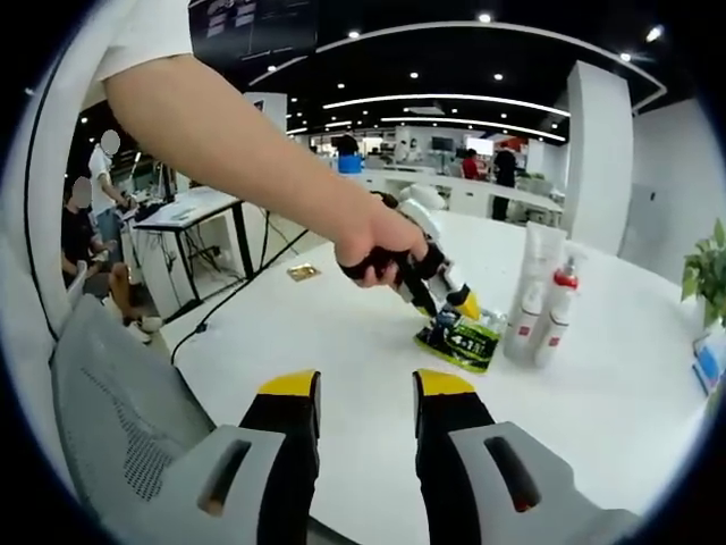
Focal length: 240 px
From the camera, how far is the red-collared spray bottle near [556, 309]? 228 millimetres.
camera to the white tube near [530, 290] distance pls 254 millimetres.
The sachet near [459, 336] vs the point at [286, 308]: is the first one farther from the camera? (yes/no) No.
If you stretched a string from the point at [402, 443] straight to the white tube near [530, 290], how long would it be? 237 millimetres.
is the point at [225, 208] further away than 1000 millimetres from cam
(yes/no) No.
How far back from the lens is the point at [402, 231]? 246 millimetres.
